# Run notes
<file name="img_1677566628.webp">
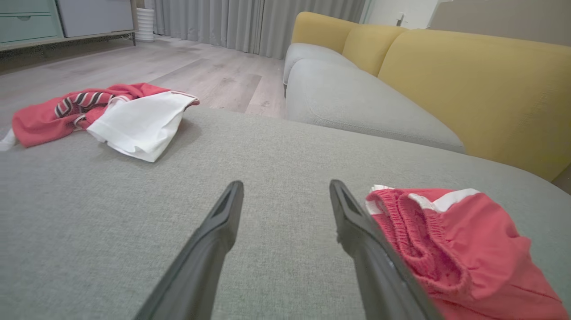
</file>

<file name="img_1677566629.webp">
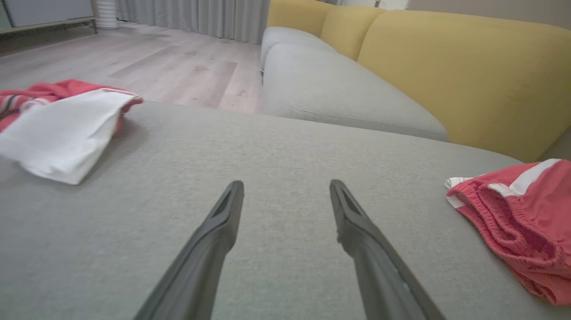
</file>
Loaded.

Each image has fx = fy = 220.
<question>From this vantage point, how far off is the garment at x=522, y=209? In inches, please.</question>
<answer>Somewhere near 8.0 inches.</answer>
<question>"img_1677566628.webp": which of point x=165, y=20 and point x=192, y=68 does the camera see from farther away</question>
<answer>Point x=165, y=20, by depth.</answer>
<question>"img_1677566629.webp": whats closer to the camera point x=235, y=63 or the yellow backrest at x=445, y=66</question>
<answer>The yellow backrest at x=445, y=66 is closer to the camera.</answer>
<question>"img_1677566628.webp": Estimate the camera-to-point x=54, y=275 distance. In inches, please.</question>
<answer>5.9 inches, roughly.</answer>
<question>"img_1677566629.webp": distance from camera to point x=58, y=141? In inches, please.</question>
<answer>It's 7.8 inches away.</answer>
